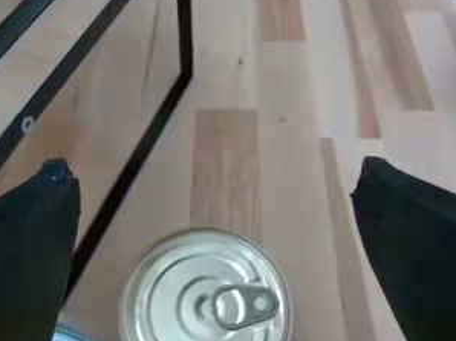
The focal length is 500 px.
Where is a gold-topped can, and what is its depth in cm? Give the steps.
Pixel: (202, 308)
Endpoints: (124, 299), (288, 299)
Apparent size = 288 - 124 = 164 px
Physical size ≈ 8.4 cm
Depth = focal length * physical size / apparent size = 500 * 8.4 / 164 = 25.6 cm
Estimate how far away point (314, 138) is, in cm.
35.9
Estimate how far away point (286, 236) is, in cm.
31.3
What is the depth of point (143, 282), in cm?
25.9
